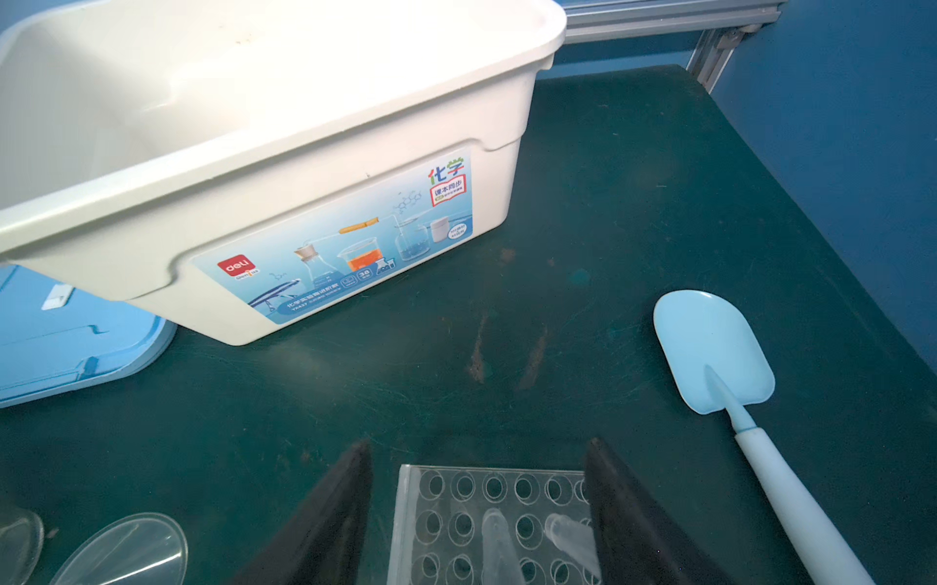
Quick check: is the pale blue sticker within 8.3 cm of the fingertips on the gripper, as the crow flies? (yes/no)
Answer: No
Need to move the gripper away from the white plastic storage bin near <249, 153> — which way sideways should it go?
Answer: Right
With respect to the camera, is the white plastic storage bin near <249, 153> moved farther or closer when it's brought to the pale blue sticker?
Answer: Farther
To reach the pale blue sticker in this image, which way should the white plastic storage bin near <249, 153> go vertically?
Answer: Down
